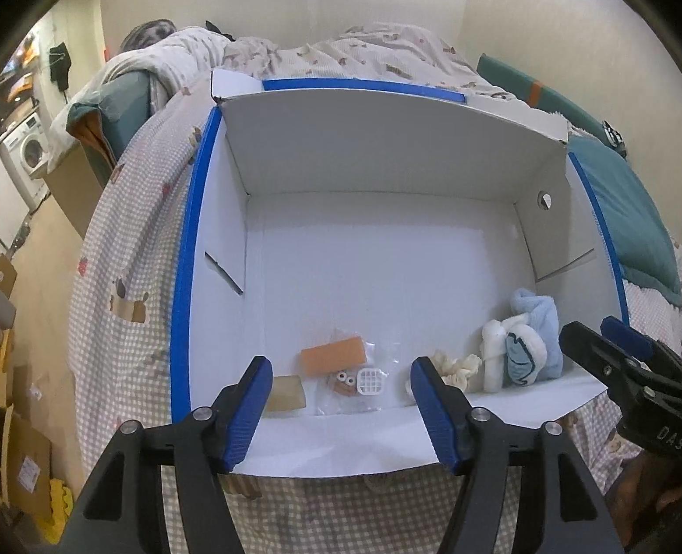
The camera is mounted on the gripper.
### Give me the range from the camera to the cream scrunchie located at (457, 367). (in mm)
199

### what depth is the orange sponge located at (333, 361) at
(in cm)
20.7

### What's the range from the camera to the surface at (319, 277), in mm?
244

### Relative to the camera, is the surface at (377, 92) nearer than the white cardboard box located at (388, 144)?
Yes.

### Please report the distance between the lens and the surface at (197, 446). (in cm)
5.7

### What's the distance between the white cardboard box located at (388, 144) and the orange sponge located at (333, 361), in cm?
19.0

